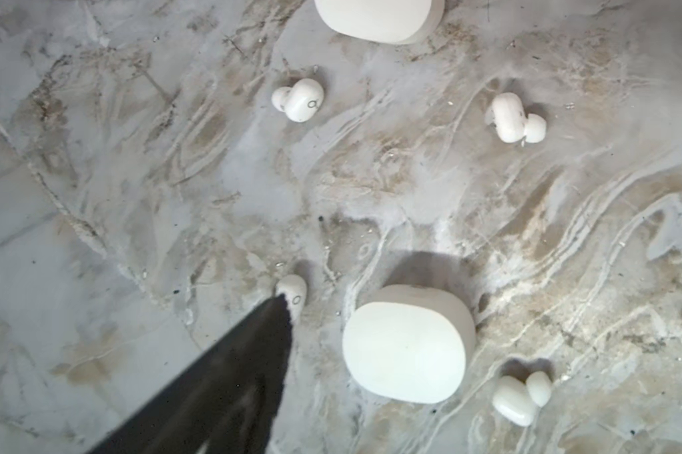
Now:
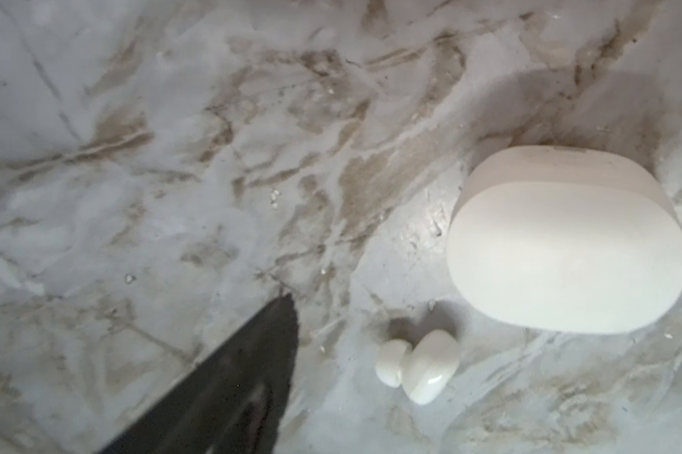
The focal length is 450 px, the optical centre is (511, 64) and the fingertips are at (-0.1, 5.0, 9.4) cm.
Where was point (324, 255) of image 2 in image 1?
[263, 29]
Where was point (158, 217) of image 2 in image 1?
out of view
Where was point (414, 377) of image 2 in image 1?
[291, 97]
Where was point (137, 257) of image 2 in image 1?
[164, 24]
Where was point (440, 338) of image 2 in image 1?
[313, 82]
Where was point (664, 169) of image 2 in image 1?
out of view
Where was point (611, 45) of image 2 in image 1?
out of view
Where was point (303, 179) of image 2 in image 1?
out of view
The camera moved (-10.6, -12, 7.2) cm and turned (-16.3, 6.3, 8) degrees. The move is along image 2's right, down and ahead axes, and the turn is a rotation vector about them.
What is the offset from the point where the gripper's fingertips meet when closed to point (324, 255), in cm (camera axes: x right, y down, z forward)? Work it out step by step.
Match in image 1: (263, 29)
Lens distortion: small
Corrected for the turn = (263, 29) rotated by (16.3, -6.3, -8) degrees = (165, -69)
Shift in y = -69 − 255 = -324 px
Pixels from centre = -69 − 64 = -133 px
Depth = (focal length × move down − pixels from centre × move ahead) ÷ shift = (450 × (-12) − (-133) × 7.2) ÷ (-324) = (-5400 − (-957.6)) ÷ (-324) = -4442.4 ÷ (-324) = 13.7 cm
Right of the camera ≈ -5.7 cm
Down from the camera ≈ 5.5 cm
From the fingertips = (right, down, depth) − fingertips = (-5.7, 5.5, 13.7) − (-0.1, 5.0, 9.4) = (-5.6, 0.5, 4.3) cm
If I closed now, would that point be between the fingertips? no
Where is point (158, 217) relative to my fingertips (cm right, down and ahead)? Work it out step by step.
Match in image 1: out of view, so can't triangulate
Depth by eye ≈ 14.4 cm
Right of the camera ≈ -11.3 cm
Down from the camera ≈ 4.6 cm
From the fingertips = (right, down, depth) − fingertips = (-11.3, 4.6, 14.4) − (-0.1, 5.0, 9.4) = (-11.2, -0.4, 5.0) cm
If I closed now, would that point be between the fingertips? no
